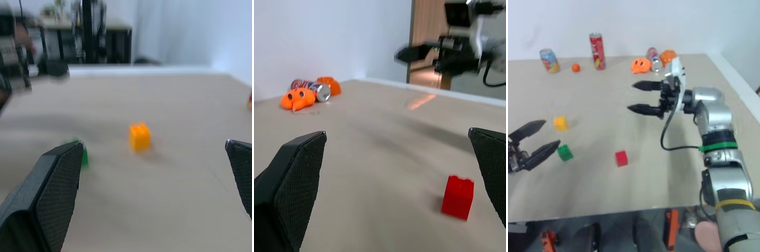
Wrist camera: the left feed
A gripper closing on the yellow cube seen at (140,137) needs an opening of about 3.8 cm.
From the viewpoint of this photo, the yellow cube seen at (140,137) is 34.2 cm away.
